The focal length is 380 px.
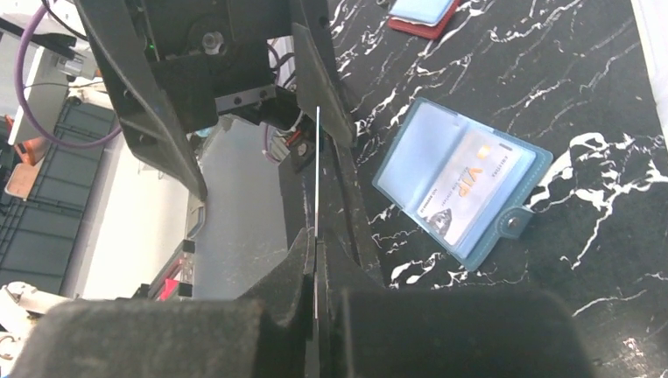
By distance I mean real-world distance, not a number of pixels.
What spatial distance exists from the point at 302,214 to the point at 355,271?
1.420 ft

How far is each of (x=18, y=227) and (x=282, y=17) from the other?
2.406m

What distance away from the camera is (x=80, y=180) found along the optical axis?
2312mm

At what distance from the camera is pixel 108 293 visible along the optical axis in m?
2.061

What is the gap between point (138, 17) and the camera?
0.694ft

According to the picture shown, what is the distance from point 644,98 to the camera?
0.781 feet

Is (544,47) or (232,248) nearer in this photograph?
(544,47)

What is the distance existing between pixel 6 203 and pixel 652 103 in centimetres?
294.1

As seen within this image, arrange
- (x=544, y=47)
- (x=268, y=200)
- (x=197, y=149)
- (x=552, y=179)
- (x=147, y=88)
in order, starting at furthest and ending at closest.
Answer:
1. (x=197, y=149)
2. (x=268, y=200)
3. (x=544, y=47)
4. (x=552, y=179)
5. (x=147, y=88)

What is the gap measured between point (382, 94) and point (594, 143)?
0.249 meters

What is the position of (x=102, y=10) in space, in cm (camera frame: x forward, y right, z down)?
(18.1, -11.4, -8.8)

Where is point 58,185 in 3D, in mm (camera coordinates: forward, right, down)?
(2209, -1657, -23)

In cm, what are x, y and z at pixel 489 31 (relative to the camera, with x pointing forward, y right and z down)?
(35.1, 14.4, -14.6)

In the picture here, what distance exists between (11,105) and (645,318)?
3486 millimetres

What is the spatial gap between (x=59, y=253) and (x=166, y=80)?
7.599 feet

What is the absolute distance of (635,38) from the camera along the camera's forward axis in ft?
0.825

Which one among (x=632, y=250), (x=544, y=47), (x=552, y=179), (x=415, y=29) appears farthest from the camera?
(x=415, y=29)

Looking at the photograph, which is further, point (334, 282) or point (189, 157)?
point (189, 157)

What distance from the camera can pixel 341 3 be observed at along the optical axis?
0.617m

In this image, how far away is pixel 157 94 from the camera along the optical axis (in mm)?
191

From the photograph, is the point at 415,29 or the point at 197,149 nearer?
the point at 415,29

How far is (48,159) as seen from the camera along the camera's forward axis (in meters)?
2.256

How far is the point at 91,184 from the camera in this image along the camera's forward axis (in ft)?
7.697
